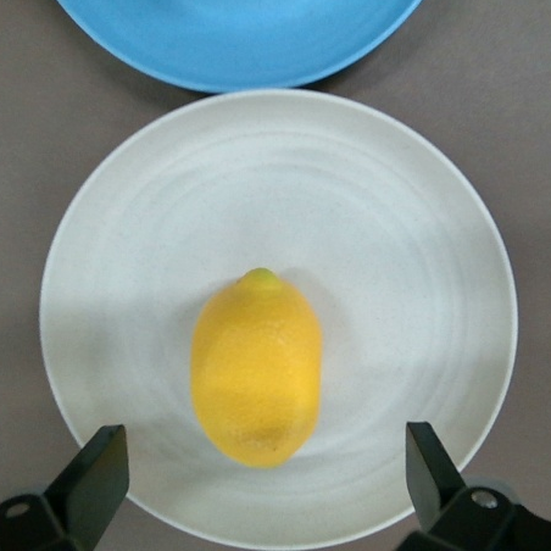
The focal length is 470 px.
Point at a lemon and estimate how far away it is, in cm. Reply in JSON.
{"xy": [255, 365], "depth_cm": 18.8}
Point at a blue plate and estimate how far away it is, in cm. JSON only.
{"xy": [199, 27], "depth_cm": 22.1}
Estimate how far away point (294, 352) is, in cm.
19.3
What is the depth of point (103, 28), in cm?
20.7
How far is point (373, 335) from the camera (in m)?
0.24
